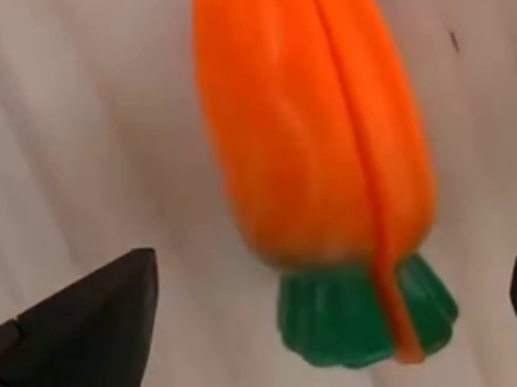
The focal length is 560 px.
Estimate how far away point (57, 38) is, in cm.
11.9
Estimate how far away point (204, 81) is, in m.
0.101
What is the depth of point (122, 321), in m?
0.086
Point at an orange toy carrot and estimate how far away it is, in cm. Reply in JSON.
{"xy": [309, 108], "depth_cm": 9.2}
